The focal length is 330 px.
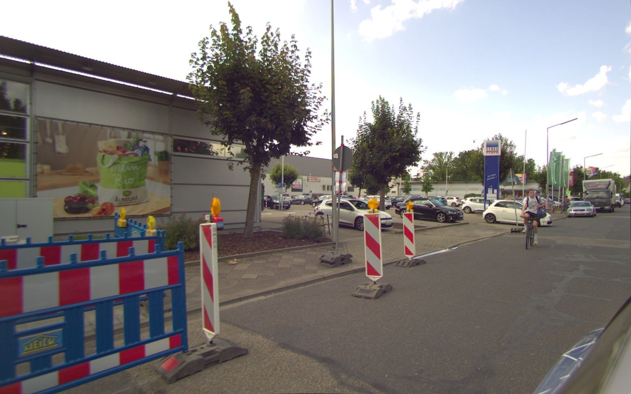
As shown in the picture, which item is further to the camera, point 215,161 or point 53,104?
point 215,161

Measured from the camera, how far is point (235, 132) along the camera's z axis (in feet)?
32.3

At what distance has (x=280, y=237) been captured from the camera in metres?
11.0

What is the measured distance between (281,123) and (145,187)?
531 centimetres

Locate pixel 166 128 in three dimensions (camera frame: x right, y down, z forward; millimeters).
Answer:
(-5142, -2200, 11586)

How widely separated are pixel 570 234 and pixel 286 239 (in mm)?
11980

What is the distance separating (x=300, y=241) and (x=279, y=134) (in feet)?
10.6

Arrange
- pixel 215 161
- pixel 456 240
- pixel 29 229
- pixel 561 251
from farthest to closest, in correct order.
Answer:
pixel 215 161
pixel 456 240
pixel 561 251
pixel 29 229

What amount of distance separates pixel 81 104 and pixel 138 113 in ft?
5.16

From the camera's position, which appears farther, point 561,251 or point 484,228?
point 484,228

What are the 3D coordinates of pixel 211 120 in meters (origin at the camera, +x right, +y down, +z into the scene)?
(-3.02, -2.12, 9.88)

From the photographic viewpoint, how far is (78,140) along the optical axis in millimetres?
9722

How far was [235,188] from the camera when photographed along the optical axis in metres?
13.6

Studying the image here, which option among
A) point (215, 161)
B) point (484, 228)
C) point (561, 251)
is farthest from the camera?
point (484, 228)

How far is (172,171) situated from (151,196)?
110 centimetres

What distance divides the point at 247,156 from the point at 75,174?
201 inches

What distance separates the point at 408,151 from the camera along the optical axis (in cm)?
1686

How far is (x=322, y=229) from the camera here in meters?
11.0

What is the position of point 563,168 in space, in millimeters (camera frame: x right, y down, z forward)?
(30583, -2911, 39632)

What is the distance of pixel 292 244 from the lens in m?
9.73

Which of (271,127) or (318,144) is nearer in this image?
(271,127)

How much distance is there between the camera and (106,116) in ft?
33.9

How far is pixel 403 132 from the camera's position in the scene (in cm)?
1611
